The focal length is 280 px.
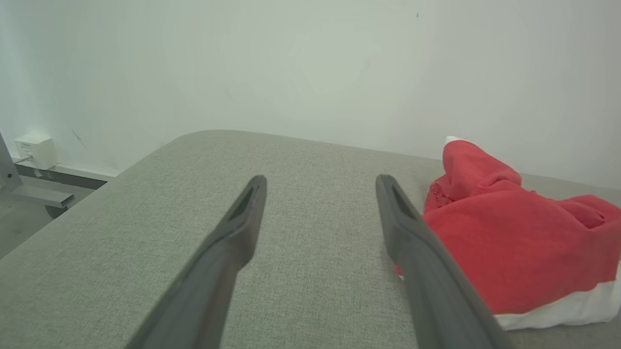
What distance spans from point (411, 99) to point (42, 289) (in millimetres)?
623

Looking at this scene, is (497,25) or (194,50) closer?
(497,25)

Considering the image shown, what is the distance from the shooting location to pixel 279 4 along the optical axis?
0.53m

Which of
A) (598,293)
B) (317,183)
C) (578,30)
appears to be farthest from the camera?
(578,30)

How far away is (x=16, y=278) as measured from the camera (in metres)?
0.22

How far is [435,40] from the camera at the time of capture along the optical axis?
0.53 meters

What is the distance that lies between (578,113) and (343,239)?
65.0 centimetres

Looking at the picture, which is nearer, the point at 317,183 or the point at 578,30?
the point at 317,183

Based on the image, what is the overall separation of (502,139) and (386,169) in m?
0.39

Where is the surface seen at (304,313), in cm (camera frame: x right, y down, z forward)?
(-0.4, 10.5, 21.5)

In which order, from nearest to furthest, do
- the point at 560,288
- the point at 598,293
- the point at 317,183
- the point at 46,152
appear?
the point at 560,288 < the point at 598,293 < the point at 317,183 < the point at 46,152

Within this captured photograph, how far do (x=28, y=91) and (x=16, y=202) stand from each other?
293 millimetres

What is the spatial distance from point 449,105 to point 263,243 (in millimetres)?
519

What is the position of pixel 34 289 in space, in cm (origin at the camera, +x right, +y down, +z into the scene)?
(-21.7, 9.1, 21.5)

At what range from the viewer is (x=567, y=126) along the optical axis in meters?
0.57

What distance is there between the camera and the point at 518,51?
51.7 centimetres

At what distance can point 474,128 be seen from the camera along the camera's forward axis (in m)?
0.60

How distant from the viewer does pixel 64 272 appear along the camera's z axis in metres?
0.23

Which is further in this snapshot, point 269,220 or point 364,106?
point 364,106

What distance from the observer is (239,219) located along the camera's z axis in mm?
85

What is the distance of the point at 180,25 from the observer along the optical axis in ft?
1.88

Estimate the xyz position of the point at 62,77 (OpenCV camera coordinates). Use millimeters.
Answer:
(-623, -244, 664)

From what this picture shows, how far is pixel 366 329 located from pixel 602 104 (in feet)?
2.38
